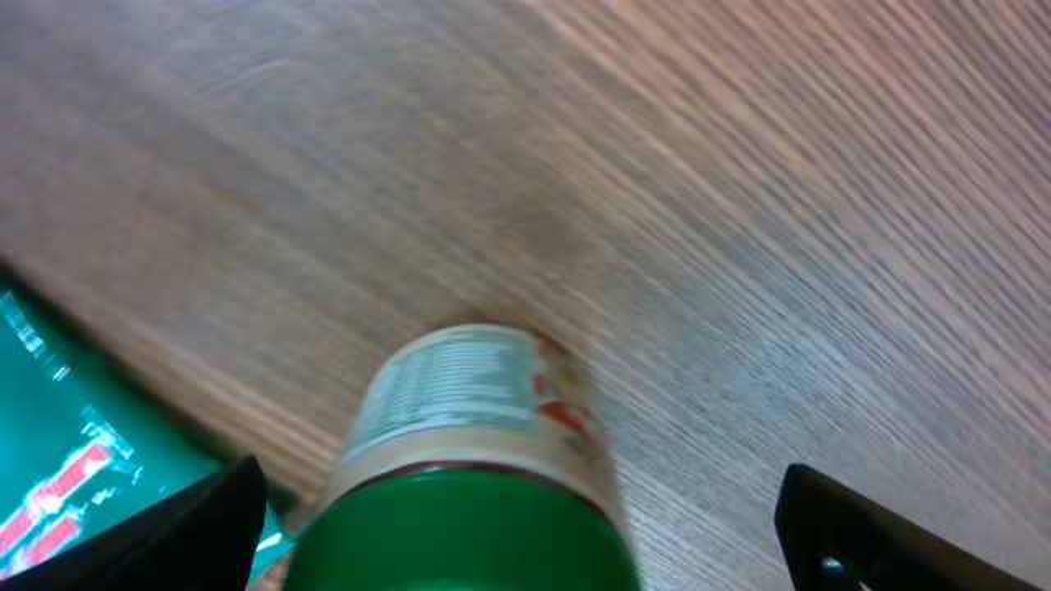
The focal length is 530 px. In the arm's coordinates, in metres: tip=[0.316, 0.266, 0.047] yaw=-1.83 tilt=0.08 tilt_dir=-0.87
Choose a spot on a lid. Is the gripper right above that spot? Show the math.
Lid: at (465, 531)
Spot straight below the gripper: (519, 489)
Offset right in the image ≈ -0.009 m
Offset up in the image ≈ 0.005 m (measured in the arm's xy plane; from this camera angle, the point appears below the landing spot)
Image right, in the arm's axes = (cos(yaw), sin(yaw)) = (cos(-1.83), sin(-1.83)) = (-0.256, -0.967)
Image up, in the arm's axes = (-sin(yaw), cos(yaw)) = (0.967, -0.256)
Move = offset right × image right + offset up × image up = -0.009 × (-0.256, -0.967) + 0.005 × (0.967, -0.256) = (0.007, 0.007) m
Goal = tip + move = (0.316, 0.266) + (0.007, 0.007) = (0.323, 0.273) m
Length of the move = √(0.007² + 0.007²) = 0.010 m
Lined up (within 0.02 m)? 0.010 < 0.02, so yes
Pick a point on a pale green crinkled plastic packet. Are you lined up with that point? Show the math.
Pale green crinkled plastic packet: at (96, 458)
Spot straight below the gripper: (519, 489)
Offset right in the image ≈ -0.114 m
Offset up in the image ≈ -0.029 m (measured in the arm's xy plane; from this camera angle, the point appears above the landing spot)
Image right, in the arm's axes = (cos(yaw), sin(yaw)) = (cos(-1.83), sin(-1.83)) = (-0.256, -0.967)
Image up, in the arm's axes = (-sin(yaw), cos(yaw)) = (0.967, -0.256)
Move = offset right × image right + offset up × image up = -0.114 × (-0.256, -0.967) + (-0.029) × (0.967, -0.256) = (0.001, 0.118) m
Goal = tip + move = (0.316, 0.266) + (0.001, 0.118) = (0.317, 0.384) m
Length of the move = √(0.001² + 0.118²) = 0.118 m
Lined up (within 0.02 m)? 0.118 ≥ 0.02, so no
